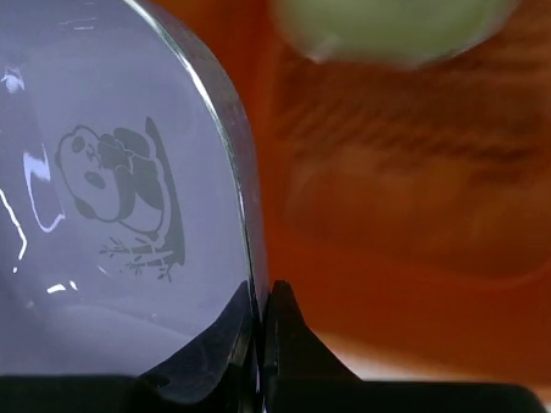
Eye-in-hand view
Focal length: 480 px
In this picture, how far from the camera is point (43,289) (cm)? -> 20.7
How far is the bin near (433,236) from me, looking through this camera (cm)? -> 33.8
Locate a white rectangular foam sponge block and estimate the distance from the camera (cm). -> not in the image
